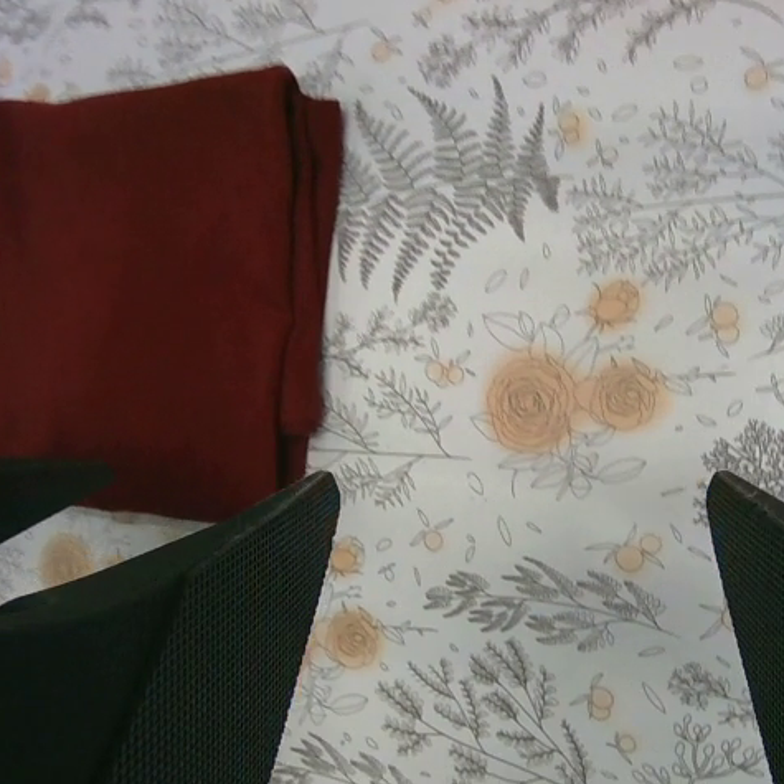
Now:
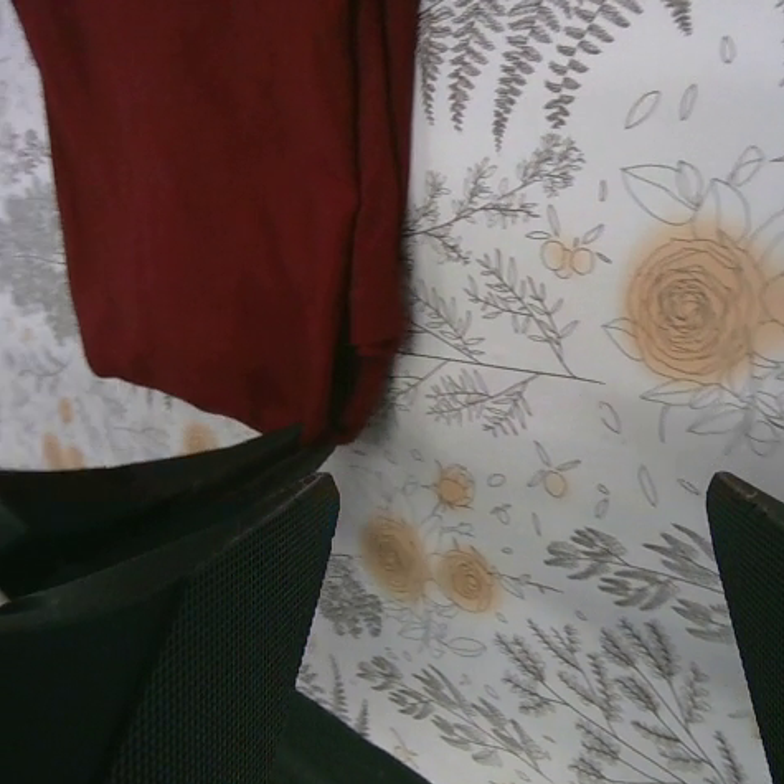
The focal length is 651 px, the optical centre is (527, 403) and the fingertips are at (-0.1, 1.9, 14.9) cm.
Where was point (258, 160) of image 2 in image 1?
[198, 294]
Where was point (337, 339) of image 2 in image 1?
[271, 421]
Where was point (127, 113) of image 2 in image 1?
[67, 251]
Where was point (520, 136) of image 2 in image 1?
[412, 293]
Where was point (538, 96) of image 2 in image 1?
[426, 269]
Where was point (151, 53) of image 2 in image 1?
[104, 210]
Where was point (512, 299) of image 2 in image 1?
[402, 403]
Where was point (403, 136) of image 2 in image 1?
[322, 287]
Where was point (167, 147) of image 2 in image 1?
[107, 280]
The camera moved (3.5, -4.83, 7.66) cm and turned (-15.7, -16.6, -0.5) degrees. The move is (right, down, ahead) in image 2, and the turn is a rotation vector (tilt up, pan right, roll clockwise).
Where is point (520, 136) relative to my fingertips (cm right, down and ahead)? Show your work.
In image 1: (412, 293)
Lens distortion: small
Without the rotation = (412, 293) rotated by (15.7, 16.6, 0.5) degrees = (603, 96)
Shift in x = 603 - 520 = 83 px
Pixels from centre = 603 - 527 = 76 px
Depth = (focal length · move right - pixels from centre · move ahead) / shift = (651 · 3.5 - 76 · 7.66) / 83 = (2278.5 - 582.16) / 83 = 1696.34 / 83 = 20.4 cm
Right of the camera = (x - centre x) · depth / focal length = (520 - 527) · 20.4 / 651 = -0.2 cm
Down from the camera = (y - centre y) · depth / focal length = (136 - 403) · 20.4 / 651 = -8.4 cm
Offset = (right, down, depth) - fingertips = (-0.2, -8.4, 20.4) - (-0.1, 1.9, 14.9) = (-0.1, -10.3, 5.5) cm
Between the fingers? no
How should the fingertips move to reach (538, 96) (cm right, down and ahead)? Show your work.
In image 1: (426, 269)
Lens distortion: small
Without the rotation = (426, 269) rotated by (15.7, 16.6, 0.5) degrees = (619, 66)
Shift in x = 619 - 538 = 81 px
Pixels from centre = 619 - 527 = 92 px
Depth = (focal length · move right - pixels from centre · move ahead) / shift = (651 · 3.5 - 92 · 7.66) / 81 = (2278.5 - 704.72) / 81 = 1573.78 / 81 = 19.4 cm
Right of the camera = (x - centre x) · depth / focal length = (538 - 527) · 19.4 / 651 = 0.3 cm
Down from the camera = (y - centre y) · depth / focal length = (96 - 403) · 19.4 / 651 = -9.1 cm
Offset = (right, down, depth) - fingertips = (0.3, -9.1, 19.4) - (-0.1, 1.9, 14.9) = (0.4, -11.0, 4.5) cm
Between the fingers? no
